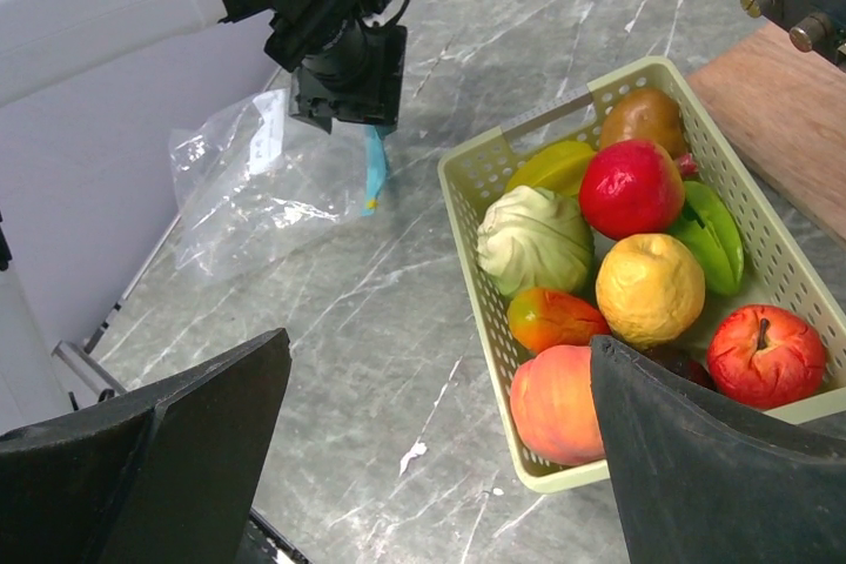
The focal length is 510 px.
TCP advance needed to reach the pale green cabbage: 7.3 in
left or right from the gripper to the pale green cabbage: Right
